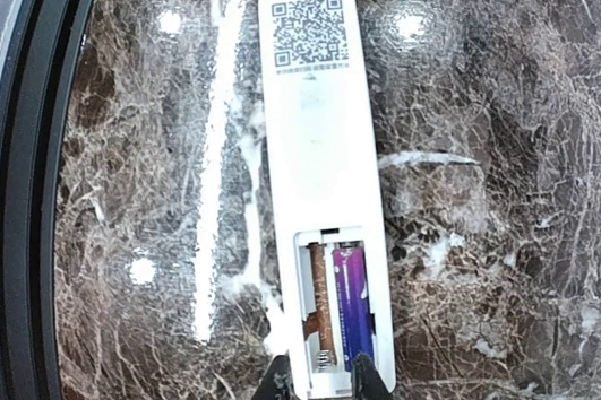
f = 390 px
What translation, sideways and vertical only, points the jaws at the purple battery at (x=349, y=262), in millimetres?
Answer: right by 9 mm, then up by 8 mm
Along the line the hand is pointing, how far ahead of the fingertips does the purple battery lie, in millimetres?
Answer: 36 mm
